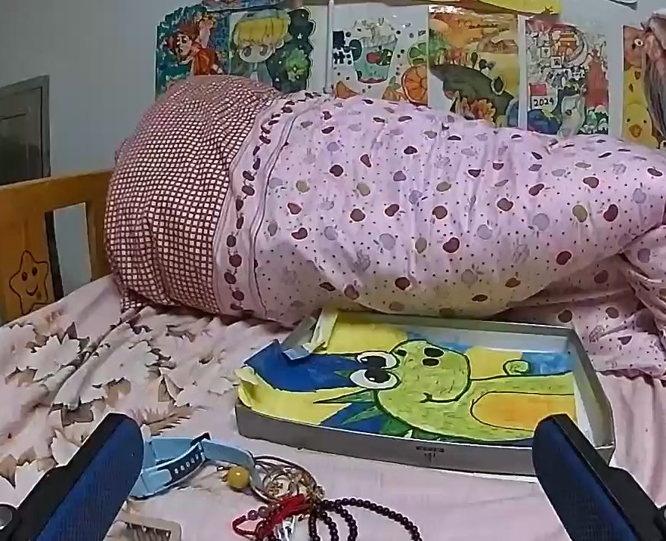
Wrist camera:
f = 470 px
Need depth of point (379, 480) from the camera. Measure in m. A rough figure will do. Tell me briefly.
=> Looking through the camera, point (379, 480) is about 0.36 m away.
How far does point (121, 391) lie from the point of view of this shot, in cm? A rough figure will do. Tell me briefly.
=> Relative to the camera, point (121, 391) sits at a depth of 47 cm.
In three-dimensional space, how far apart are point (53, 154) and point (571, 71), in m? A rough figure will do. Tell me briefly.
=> Point (53, 154) and point (571, 71) sit about 1.69 m from each other.
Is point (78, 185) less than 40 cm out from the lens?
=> No.
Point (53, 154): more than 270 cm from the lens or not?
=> No.
